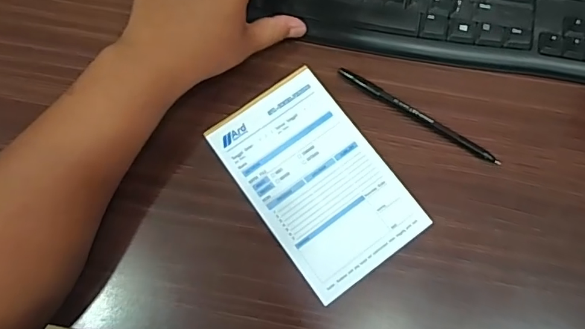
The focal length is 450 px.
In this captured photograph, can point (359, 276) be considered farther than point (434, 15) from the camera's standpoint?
No

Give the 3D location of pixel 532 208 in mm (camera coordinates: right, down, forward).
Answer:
(191, 35, 361)

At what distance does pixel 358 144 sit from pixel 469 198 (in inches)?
3.83

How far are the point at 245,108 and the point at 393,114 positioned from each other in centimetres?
12.4

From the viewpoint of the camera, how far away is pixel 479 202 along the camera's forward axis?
360mm

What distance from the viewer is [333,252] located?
0.352 m

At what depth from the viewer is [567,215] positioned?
1.188 feet

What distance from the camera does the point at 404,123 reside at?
14.94 inches

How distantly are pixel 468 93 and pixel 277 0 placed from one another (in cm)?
18.2

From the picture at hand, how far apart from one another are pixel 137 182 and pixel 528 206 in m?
0.312

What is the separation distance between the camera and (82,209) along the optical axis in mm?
314

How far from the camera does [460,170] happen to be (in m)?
0.366

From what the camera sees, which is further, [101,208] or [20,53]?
[20,53]

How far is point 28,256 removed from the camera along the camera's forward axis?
289 millimetres

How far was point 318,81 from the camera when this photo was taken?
387mm

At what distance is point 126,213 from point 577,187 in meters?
0.365

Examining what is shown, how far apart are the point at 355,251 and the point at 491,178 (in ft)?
0.409

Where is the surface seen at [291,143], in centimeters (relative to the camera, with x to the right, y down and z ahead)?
(-0.1, -1.7, 37.6)

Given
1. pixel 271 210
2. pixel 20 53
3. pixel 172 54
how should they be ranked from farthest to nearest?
pixel 20 53, pixel 271 210, pixel 172 54

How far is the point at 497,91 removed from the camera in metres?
0.385

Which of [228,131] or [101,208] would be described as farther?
[228,131]

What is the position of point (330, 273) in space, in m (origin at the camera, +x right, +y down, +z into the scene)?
(0.029, 0.084, 0.347)

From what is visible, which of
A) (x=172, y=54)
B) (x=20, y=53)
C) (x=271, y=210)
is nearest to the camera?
(x=172, y=54)
